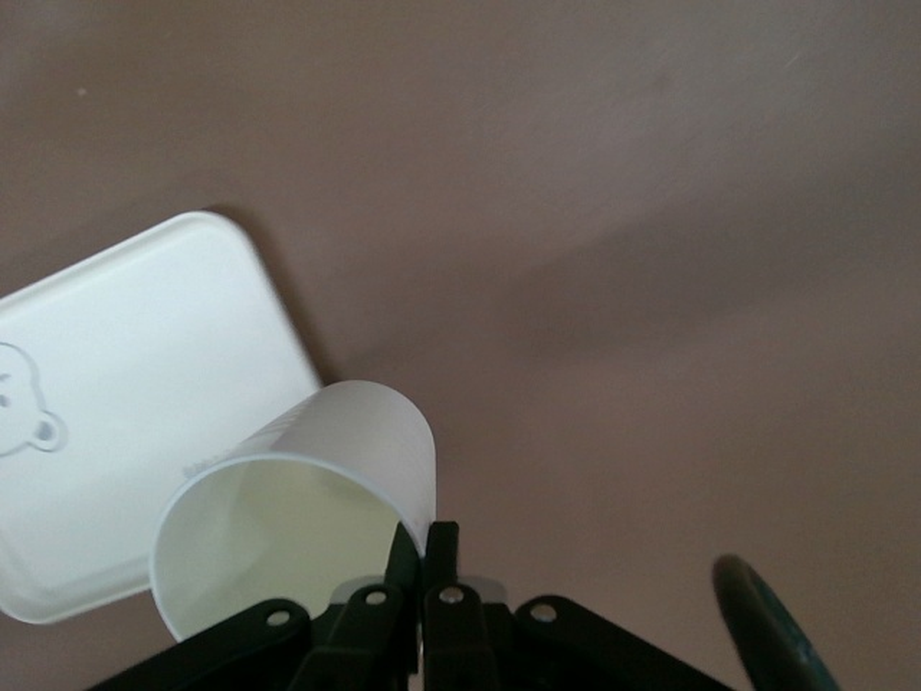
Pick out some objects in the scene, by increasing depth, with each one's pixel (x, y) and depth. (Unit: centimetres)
1. dark green curved object: [776, 654]; 10.4 cm
2. white plastic tray: [131, 367]; 36.3 cm

